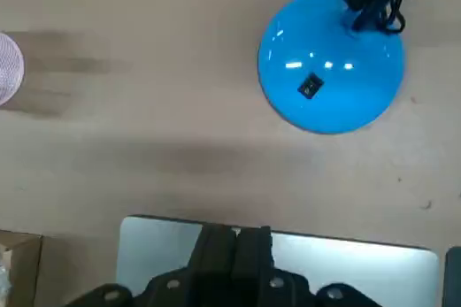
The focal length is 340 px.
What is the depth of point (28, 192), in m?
0.345
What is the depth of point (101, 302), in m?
0.092
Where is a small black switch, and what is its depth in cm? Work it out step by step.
Location: (308, 87)
Opposite edges: (302, 95), (318, 77)
Size in pixels = sqrt((318 - 302)**2 + (95 - 77)**2) = 24 px
Real size ~ 2.1 cm
Distance from the camera = focal length * real size / size in pixels = 340 * 2.1 / 24 = 29.8 cm
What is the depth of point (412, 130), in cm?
33.2
